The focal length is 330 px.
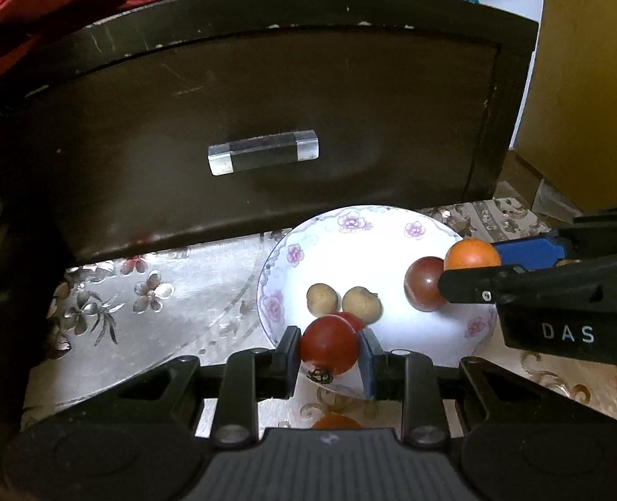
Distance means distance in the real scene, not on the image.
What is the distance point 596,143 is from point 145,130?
0.827 m

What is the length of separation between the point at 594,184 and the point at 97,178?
34.81 inches

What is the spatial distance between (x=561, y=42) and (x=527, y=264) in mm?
784

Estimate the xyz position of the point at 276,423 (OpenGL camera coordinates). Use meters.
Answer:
(-0.022, -0.114, -0.198)

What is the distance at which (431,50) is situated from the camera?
8.94 inches

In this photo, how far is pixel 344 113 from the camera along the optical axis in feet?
0.850

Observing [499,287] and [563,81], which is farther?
[563,81]

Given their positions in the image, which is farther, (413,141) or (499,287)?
(413,141)

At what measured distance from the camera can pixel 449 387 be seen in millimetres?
91

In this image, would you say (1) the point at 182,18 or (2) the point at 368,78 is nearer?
(1) the point at 182,18

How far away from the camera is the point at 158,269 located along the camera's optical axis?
0.958 ft

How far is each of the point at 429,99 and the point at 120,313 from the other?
1.107ft

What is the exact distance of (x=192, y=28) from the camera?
18.2 cm

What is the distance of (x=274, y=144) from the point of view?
251 millimetres

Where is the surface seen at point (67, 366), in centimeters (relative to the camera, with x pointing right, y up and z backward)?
(-21.2, -9.9, -22.0)

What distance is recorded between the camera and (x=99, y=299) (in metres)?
0.271

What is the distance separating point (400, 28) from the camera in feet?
0.692

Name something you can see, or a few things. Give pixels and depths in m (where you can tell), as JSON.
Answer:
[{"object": "white floral plate", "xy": [416, 337], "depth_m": 0.232}, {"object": "clear handle", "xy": [264, 157]}, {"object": "red tomato", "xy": [329, 346], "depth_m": 0.136}, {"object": "yellow box", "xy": [603, 82]}]
